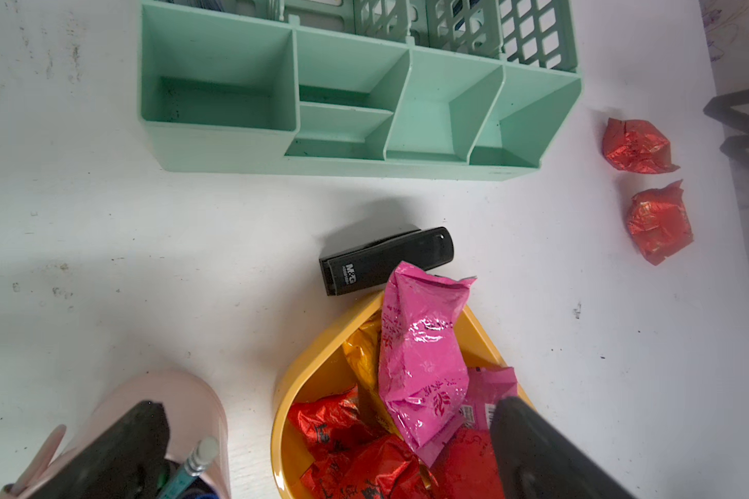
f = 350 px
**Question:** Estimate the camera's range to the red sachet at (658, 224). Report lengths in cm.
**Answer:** The red sachet at (658, 224) sits about 38.5 cm away.

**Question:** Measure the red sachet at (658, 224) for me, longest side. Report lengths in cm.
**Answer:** It's 7.4 cm long.

